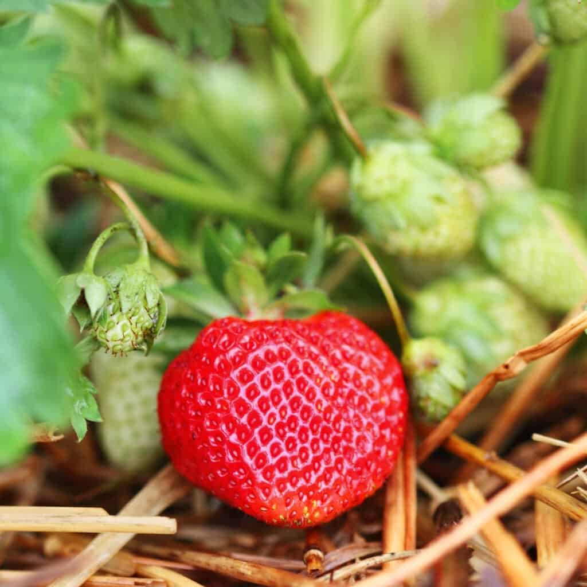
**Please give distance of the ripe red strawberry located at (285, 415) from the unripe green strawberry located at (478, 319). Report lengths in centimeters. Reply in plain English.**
The ripe red strawberry located at (285, 415) and the unripe green strawberry located at (478, 319) are 4.9 cm apart.

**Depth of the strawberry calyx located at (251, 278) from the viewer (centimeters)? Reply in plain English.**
The distance from the camera to the strawberry calyx located at (251, 278) is 16.4 cm.

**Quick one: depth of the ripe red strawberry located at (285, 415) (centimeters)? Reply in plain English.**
By my estimate, the ripe red strawberry located at (285, 415) is 15.0 cm from the camera.

